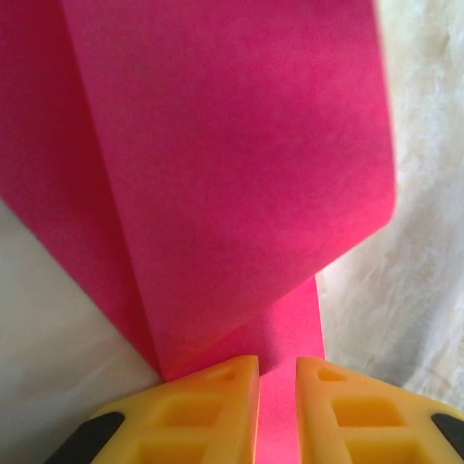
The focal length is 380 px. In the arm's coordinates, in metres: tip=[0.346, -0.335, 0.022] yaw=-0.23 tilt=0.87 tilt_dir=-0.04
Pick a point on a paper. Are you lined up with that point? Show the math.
Paper: at (232, 174)
Where the gripper would land if lowered vertically: (270, 370)
Gap right in the image ≈ -0.010 m
Gap up in the image ≈ 0.050 m
Image right, in the arm's axes = (cos(yaw), sin(yaw)) = (cos(-0.23), sin(-0.23)) = (0.974, -0.228)
Image up, in the arm's axes = (-sin(yaw), cos(yaw)) = (0.228, 0.974)
Move = gap right × image right + gap up × image up = -0.010 × (0.974, -0.228) + 0.050 × (0.228, 0.974) = (0.002, 0.051) m
Goal = tip + move = (0.346, -0.335) + (0.002, 0.051) = (0.348, -0.284) m
Distance to move = √(0.002² + 0.051²) = 0.051 m
Lined up (within 0.02 m)? 0.051 ≥ 0.02, so no
